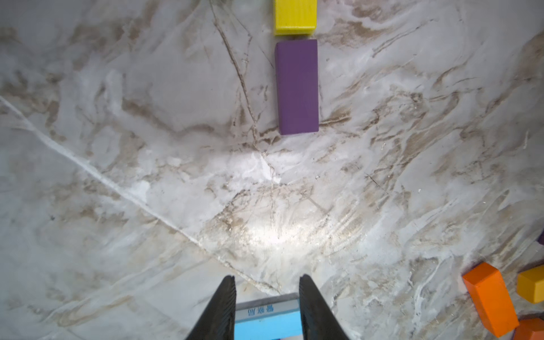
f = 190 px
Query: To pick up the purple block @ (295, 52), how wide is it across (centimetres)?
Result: about 3.0 centimetres
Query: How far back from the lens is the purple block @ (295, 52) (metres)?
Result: about 0.135 metres
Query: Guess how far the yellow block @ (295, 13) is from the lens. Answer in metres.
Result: about 0.130 metres
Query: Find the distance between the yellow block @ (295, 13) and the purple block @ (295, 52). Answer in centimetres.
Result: about 2.2 centimetres
